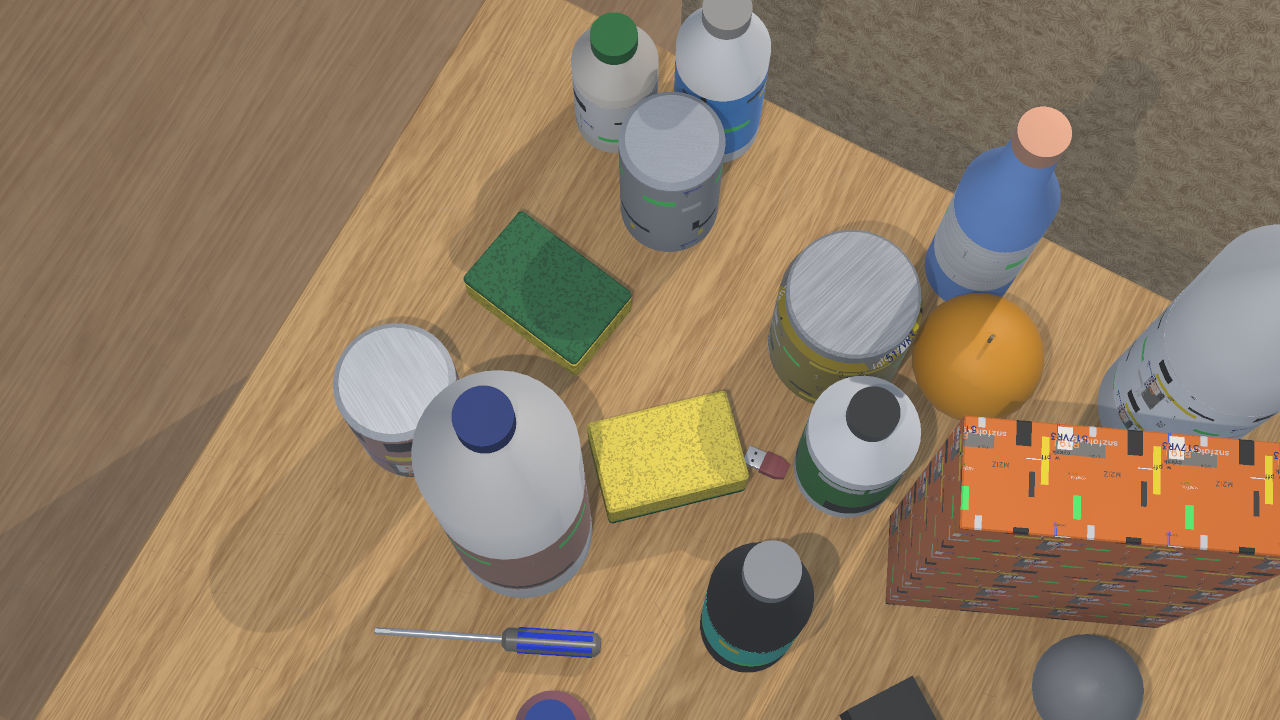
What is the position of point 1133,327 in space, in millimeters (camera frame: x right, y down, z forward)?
(330, -22, 1176)

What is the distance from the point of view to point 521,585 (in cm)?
107.4

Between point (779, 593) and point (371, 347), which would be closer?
point (779, 593)

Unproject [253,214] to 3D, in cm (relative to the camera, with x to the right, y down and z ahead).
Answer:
(-46.9, -17.7, 213.3)

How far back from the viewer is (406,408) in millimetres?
1048

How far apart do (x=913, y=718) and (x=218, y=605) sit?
17.48 inches

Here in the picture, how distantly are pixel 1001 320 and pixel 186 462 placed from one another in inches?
48.17

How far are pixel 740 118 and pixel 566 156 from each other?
0.444ft

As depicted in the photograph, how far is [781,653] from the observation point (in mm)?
1052

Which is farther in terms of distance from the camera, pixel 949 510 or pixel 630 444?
pixel 630 444

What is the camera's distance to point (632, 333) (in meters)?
1.175

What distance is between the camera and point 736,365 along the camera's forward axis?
1169 millimetres

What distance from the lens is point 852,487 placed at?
3.444ft

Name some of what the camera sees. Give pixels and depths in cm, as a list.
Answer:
- bottle [1000, 209]: 102.8 cm
- jar [844, 312]: 105.7 cm

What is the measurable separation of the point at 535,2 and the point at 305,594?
0.441 metres

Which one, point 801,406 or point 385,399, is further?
point 801,406

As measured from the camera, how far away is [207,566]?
1.133 metres

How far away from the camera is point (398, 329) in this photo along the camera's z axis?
1.061 m
